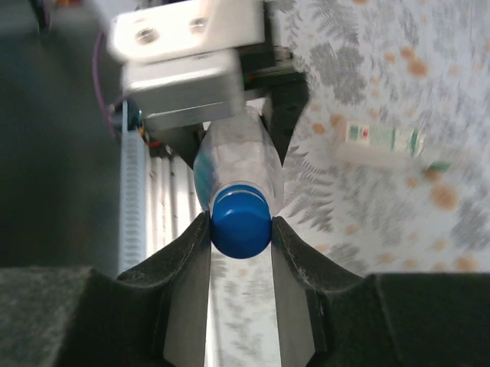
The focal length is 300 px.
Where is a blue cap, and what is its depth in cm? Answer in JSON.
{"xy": [241, 223], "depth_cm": 12.8}
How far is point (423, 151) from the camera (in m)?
0.45
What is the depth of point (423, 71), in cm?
57.2
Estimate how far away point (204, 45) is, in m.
0.10
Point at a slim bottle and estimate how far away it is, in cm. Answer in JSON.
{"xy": [383, 141], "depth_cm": 44.9}
